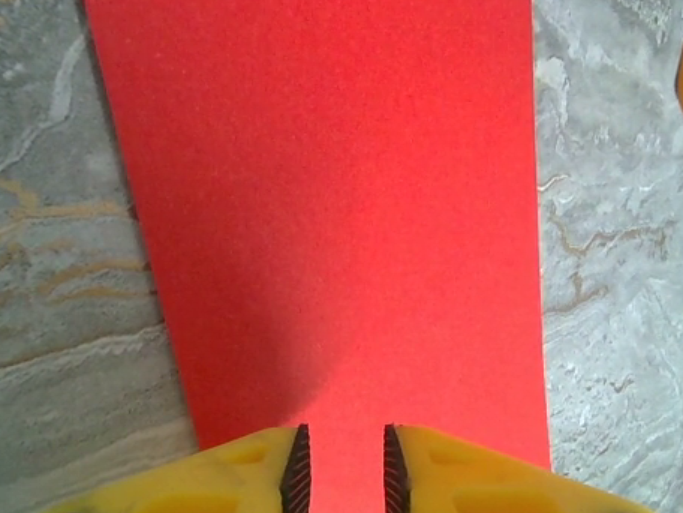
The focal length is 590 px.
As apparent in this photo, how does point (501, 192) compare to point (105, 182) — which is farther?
point (501, 192)

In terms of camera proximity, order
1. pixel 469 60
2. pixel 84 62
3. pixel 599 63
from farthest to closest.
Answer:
pixel 599 63 → pixel 469 60 → pixel 84 62

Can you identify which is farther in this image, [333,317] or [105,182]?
[333,317]

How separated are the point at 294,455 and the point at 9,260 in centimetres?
4.4

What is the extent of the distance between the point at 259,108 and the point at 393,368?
6.0 cm

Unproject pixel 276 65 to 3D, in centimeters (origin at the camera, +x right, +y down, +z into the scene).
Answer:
(-1.0, -3.0, 9.0)

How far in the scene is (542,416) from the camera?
16.3 centimetres

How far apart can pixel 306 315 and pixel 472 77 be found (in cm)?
6.0

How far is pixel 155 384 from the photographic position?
89 millimetres

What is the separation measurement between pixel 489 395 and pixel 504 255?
0.035 metres

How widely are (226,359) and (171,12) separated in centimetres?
5.3

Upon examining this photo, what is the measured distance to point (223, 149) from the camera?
8.8cm

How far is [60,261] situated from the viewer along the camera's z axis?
0.077m

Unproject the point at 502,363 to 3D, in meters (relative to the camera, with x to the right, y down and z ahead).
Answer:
(0.040, 0.026, 0.146)

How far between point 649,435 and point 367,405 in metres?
0.149

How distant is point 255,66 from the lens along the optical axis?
0.289 feet

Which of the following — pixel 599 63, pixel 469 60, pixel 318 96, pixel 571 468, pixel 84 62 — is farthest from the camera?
pixel 571 468

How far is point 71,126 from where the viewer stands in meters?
0.074

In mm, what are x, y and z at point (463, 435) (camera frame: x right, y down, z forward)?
(29, 42, 141)

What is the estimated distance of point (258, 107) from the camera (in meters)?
0.090

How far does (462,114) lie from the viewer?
120mm

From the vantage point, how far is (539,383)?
0.159m

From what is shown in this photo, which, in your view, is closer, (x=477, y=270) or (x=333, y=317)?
(x=333, y=317)
